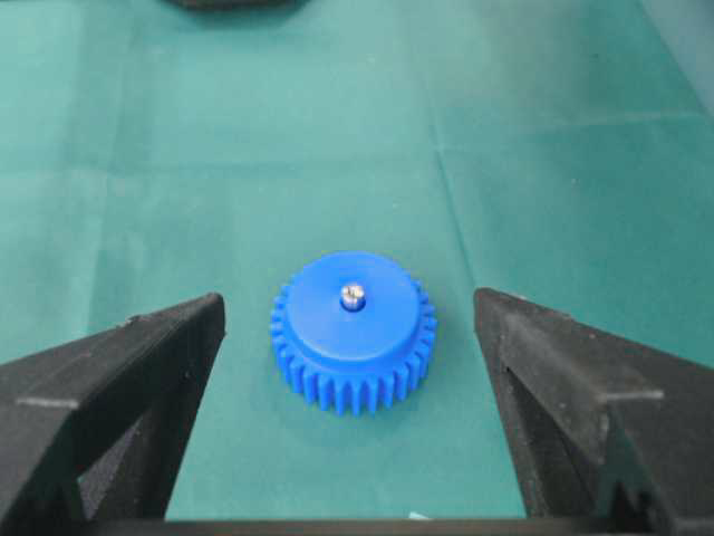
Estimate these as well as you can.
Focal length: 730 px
what is distance of the surface at (x=642, y=231) to the camera
Measure in cm. 47.9
what is distance of the surface at (x=170, y=99) to the camera
Measure in cm. 57.0
what is distance of the surface at (x=597, y=275) to the camera
Measure in cm. 45.3
what is distance of the surface at (x=211, y=507) to the camera
Measure in cm. 35.5
what is distance of the surface at (x=105, y=262) to the camera
Measure in cm. 46.1
what is distance of the surface at (x=532, y=58) to the camera
Measure in cm. 60.8
Camera distance of the surface at (x=54, y=190), in cm? 50.6
